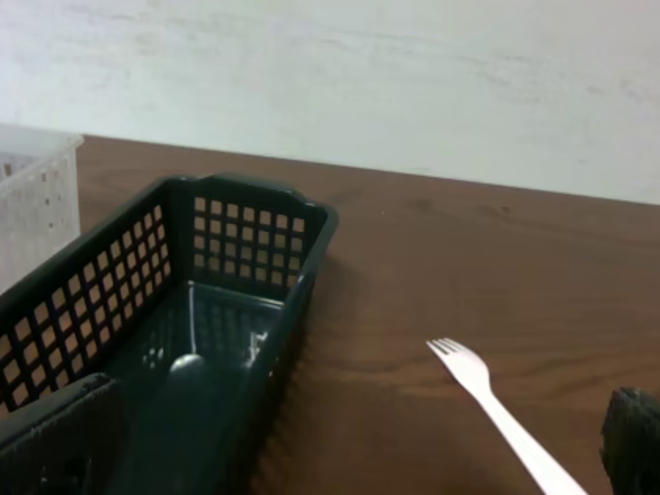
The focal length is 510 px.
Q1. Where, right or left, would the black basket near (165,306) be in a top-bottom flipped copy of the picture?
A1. left

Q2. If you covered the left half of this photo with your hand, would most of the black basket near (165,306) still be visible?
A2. no

